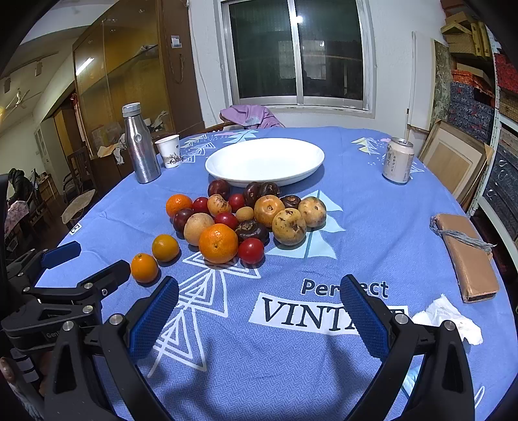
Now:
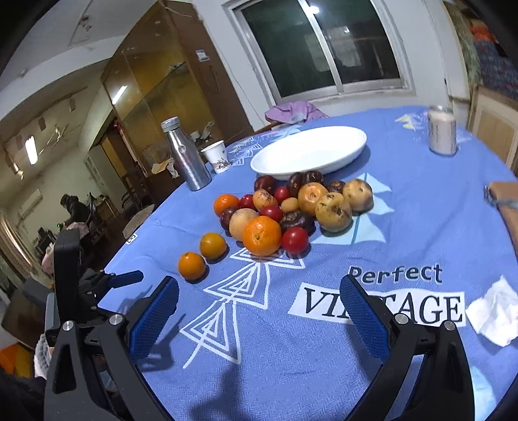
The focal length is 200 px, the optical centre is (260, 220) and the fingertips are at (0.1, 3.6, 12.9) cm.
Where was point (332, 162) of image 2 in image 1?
[290, 176]
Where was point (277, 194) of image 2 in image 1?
[231, 201]
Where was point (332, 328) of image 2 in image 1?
[292, 335]
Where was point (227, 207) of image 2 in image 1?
[181, 208]
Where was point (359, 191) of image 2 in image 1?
[315, 209]
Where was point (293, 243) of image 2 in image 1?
[250, 253]
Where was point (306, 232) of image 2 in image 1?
[262, 244]
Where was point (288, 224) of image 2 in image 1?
[244, 234]
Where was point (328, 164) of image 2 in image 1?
[285, 177]
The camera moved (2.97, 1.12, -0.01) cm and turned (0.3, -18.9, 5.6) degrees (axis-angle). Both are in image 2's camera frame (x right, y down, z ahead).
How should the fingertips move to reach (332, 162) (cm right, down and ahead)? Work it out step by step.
In image 1: (290, 176)
Lens distortion: too large to triangulate
Depth by eye ≈ 28.9 cm
Right of the camera ≈ 11.4 cm
Down from the camera ≈ -9.1 cm
Offset = (right, down, depth) - fingertips = (11.4, -9.1, 28.9) - (0.1, 3.6, 12.9) = (11.3, -12.7, 16.0) cm
Between the fingers? no
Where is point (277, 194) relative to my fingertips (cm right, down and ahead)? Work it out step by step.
In image 1: (231, 201)
Lens distortion: small
Without the rotation = (231, 201) rotated by (-0.3, 18.9, -5.6) degrees = (296, 202)
Parallax in x = 296 - 277 = 19 px
Pixels from centre = 296 - 260 = 36 px
Depth = (focal length × move right - pixels from centre × move ahead) / parallax = (200 × 2.97 - 36 × (-0.01)) / 19 = (594 - (-0.36)) / 19 = 594.36 / 19 = 31.3 cm
Right of the camera = (x - centre x) × depth / focal length = (277 - 260) × 31.3 / 200 = 2.7 cm
Down from the camera = (y - centre y) × depth / focal length = (194 - 220) × 31.3 / 200 = -4.1 cm
Offset = (right, down, depth) - fingertips = (2.7, -4.1, 31.3) - (0.1, 3.6, 12.9) = (2.6, -7.7, 18.4) cm
Between the fingers? no
